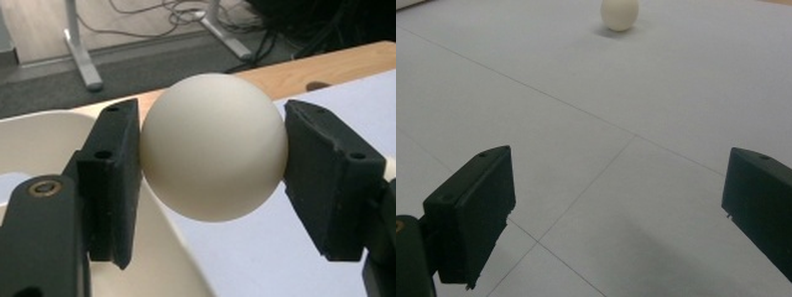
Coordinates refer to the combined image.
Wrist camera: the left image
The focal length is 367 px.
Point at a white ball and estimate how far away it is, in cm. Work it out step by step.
Location: (213, 145)
Opposite edges: (142, 148), (287, 148)
Apparent span = 287 - 142 = 145 px
Physical span ≈ 4.3 cm
Depth = focal length * physical span / apparent span = 367 * 4.3 / 145 = 10.9 cm
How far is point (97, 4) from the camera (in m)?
2.256
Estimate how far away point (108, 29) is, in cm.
204.4
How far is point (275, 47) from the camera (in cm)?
204.3
